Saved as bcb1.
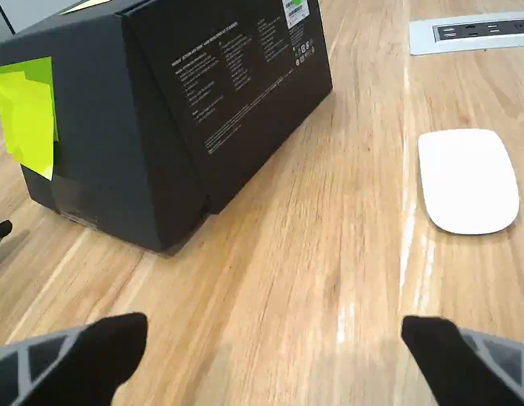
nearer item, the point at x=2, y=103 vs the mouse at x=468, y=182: the mouse at x=468, y=182
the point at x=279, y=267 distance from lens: 0.250 m
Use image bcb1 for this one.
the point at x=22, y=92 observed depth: 0.318 m
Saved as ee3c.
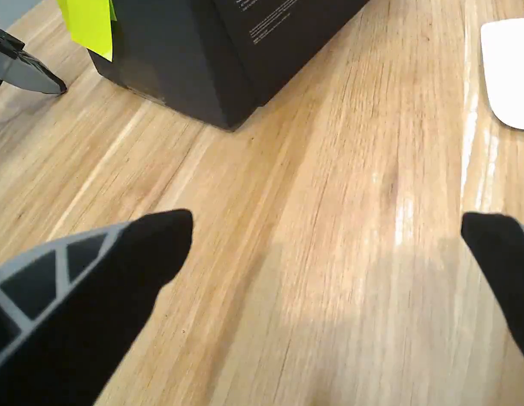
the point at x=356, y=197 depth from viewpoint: 0.229 m
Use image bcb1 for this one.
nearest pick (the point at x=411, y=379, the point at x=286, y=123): the point at x=411, y=379
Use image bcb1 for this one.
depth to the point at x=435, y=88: 0.368 m
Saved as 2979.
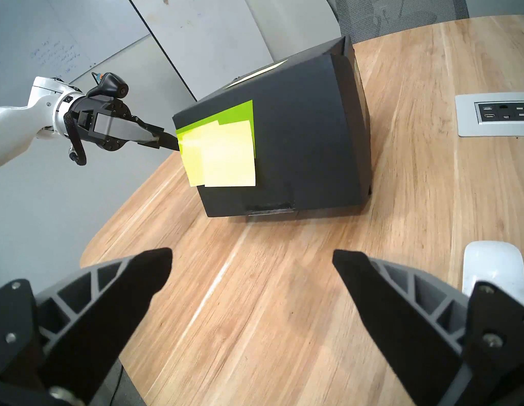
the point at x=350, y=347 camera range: 0.220 m
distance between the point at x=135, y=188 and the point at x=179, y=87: 0.975 m
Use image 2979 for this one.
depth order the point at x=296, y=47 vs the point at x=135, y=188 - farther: the point at x=296, y=47
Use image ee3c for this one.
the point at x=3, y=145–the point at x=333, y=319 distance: 0.380 m
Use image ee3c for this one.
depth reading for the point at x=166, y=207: 0.278 m
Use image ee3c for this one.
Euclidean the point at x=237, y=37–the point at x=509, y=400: 0.238 m
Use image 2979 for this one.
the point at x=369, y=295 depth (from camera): 0.085 m
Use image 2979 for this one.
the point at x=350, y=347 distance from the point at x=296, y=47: 2.920 m
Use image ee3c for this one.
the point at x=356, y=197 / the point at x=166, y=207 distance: 0.122 m
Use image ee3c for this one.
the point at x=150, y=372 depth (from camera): 0.214 m
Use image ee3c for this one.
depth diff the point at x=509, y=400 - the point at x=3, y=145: -0.269 m
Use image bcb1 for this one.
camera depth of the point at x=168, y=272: 0.274 m
